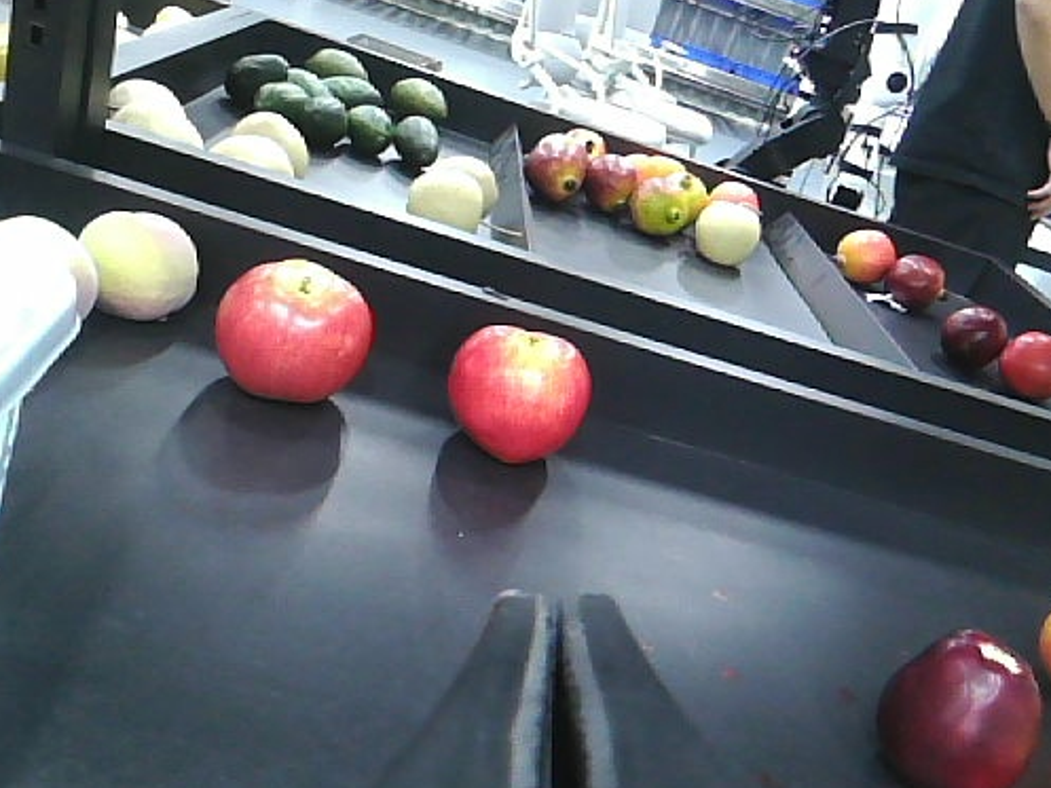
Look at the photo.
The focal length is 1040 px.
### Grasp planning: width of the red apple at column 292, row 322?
9.8 cm

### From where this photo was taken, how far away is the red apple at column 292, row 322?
66.0 cm

